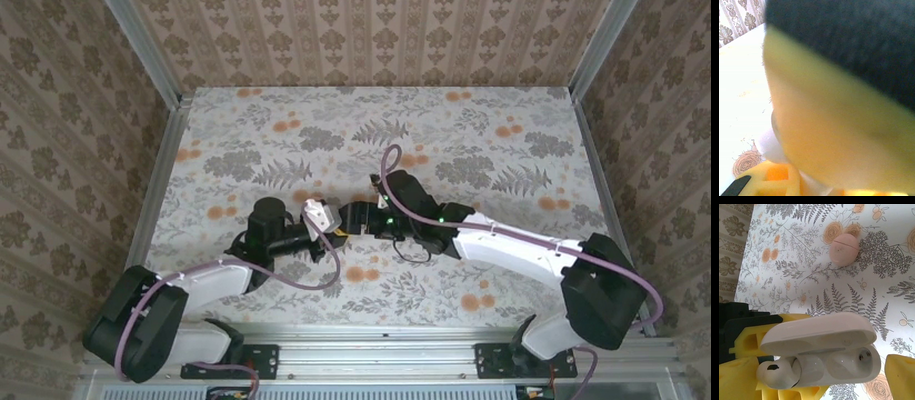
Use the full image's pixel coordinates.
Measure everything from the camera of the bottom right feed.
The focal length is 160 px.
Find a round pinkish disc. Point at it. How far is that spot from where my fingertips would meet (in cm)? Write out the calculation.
Where the fingertips would meet: pixel (822, 362), depth ≈ 9.3 cm
Round pinkish disc: pixel (843, 249), depth ≈ 23.6 cm
Ahead = object depth - fingertip depth = 23.6 - 9.3 = 14.3 cm
Right of the fingertips ≈ 3.3 cm
Down from the fingertips ≈ -11.4 cm
Distance = √(ahead² + right² + down²) = √(14.3² + 3.3² + (-11.4)²) = 18.6 cm
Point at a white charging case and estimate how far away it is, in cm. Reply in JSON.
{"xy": [822, 347], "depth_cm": 8.1}
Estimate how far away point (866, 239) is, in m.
0.24
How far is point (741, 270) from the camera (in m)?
0.51
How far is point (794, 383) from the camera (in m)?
0.09
